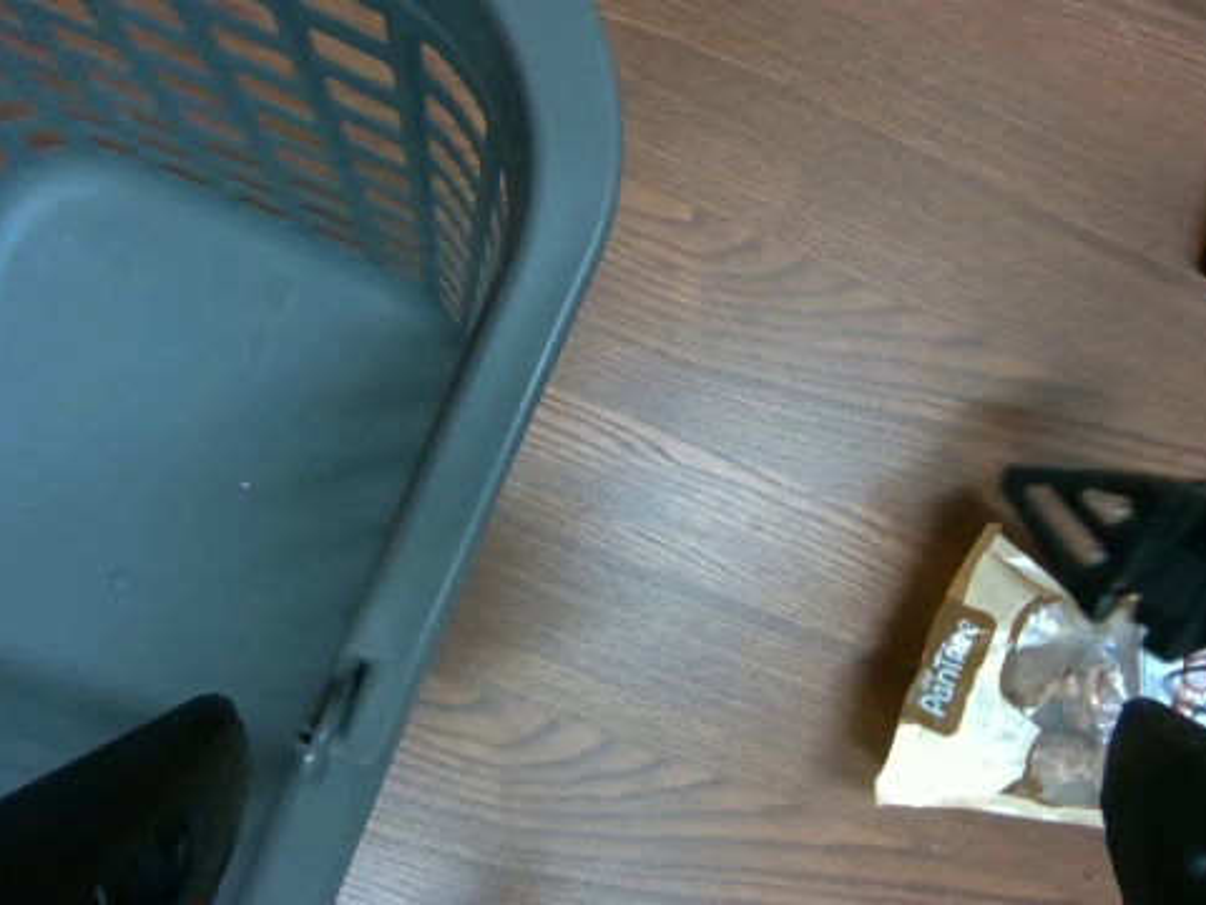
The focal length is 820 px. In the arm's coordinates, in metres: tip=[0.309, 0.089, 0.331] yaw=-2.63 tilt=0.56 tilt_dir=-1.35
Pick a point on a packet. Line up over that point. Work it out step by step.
Packet: pixel (1031, 674)
Where the gripper would land: (543, 567)
Gap right in the picture ≈ 0.255 m
Gap up in the picture ≈ -0.054 m
Picture right, in the arm's axes = (cos(yaw), sin(yaw)) = (cos(-2.63), sin(-2.63)) = (-0.872, -0.490)
Picture up, in the arm's axes = (-sin(yaw), cos(yaw)) = (0.490, -0.872)
Move = gap right × picture right + gap up × picture up = 0.255 × (-0.872, -0.490) + (-0.054) × (0.490, -0.872) = (-0.249, -0.078) m
Goal = tip + move = (0.309, 0.089) + (-0.249, -0.078) = (0.060, 0.011) m
Distance to move = √((-0.249)² + (-0.078)²) = 0.261 m
Lined up already (within 0.02 m)? 0.261 ≥ 0.02, so no
